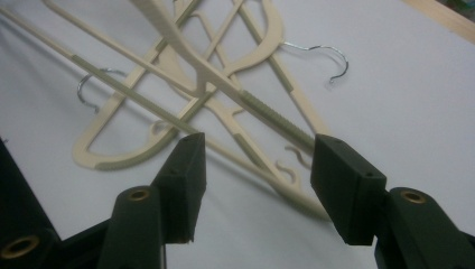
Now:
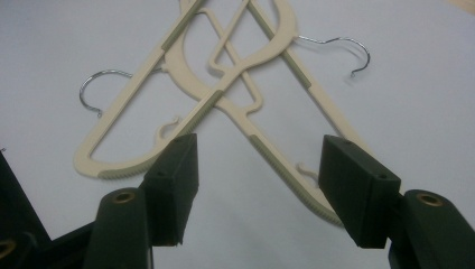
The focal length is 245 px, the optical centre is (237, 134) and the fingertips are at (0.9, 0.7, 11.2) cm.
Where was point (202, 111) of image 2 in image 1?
[192, 110]
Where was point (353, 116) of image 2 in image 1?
[330, 118]
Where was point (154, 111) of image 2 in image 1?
[147, 109]
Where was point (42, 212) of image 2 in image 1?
[43, 199]
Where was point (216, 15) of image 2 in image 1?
[209, 18]
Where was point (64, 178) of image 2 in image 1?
[63, 169]
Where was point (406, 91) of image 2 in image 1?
[379, 97]
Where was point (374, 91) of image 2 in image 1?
[350, 96]
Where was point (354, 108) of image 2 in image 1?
[331, 111]
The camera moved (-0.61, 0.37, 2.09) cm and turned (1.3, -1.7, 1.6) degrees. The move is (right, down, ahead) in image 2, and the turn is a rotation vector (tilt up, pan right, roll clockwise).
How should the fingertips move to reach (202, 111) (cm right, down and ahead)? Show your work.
In image 1: (192, 110)
Lens distortion: small
With the camera's turn undone = (192, 110) rotated by (-1.3, 1.7, -1.6) degrees = (199, 117)
Parallax in y = 117 - 111 = 6 px, too small to triangulate
Estimated depth ~ 21.6 cm
Right of the camera = (x - centre x) * depth / focal length = (202 - 237) * 21.6 / 245 = -3.1 cm
Down from the camera = (y - centre y) * depth / focal length = (111 - 134) * 21.6 / 245 = -2.0 cm
From the fingertips = (right, down, depth) - fingertips = (-3.1, -2.0, 21.6) - (0.9, 0.7, 11.2) = (-4.0, -2.7, 10.4) cm
Between the fingers? no
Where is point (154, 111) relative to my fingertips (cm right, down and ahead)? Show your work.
In image 1: (147, 109)
Lens distortion: small
With the camera's turn undone = (147, 109) rotated by (-1.3, 1.7, -1.6) degrees = (155, 117)
Parallax in y = 117 - 111 = 6 px, too small to triangulate
Estimated depth ~ 21.8 cm
Right of the camera = (x - centre x) * depth / focal length = (154 - 237) * 21.8 / 245 = -7.4 cm
Down from the camera = (y - centre y) * depth / focal length = (111 - 134) * 21.8 / 245 = -2.0 cm
From the fingertips = (right, down, depth) - fingertips = (-7.4, -2.0, 21.8) - (0.9, 0.7, 11.2) = (-8.3, -2.7, 10.6) cm
Between the fingers? no
